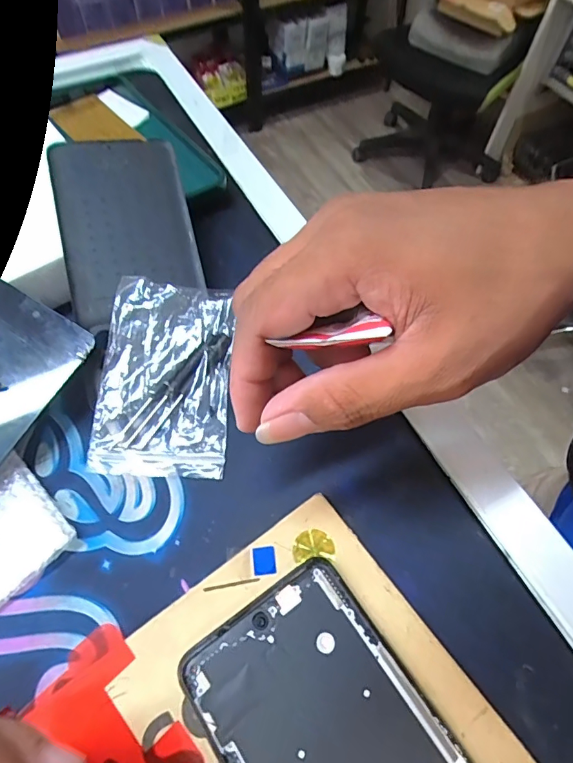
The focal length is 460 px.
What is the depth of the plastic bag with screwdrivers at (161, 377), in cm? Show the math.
Edge pixels: (153, 281), (153, 478)
Actual size: about 10.6 cm
Apparent size = 478 - 281 = 197 px
Distance = focal length * actual size / apparent size = 460 * 10.6 / 197 = 24.8 cm
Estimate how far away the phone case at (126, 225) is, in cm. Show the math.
Edge pixels: (65, 143), (106, 329)
Actual size: about 11.1 cm
Apparent size = sqrt((106 - 65)^2 + (329 - 143)^2) = 190 px
Distance = focal length * actual size / apparent size = 460 * 11.1 / 190 = 26.9 cm
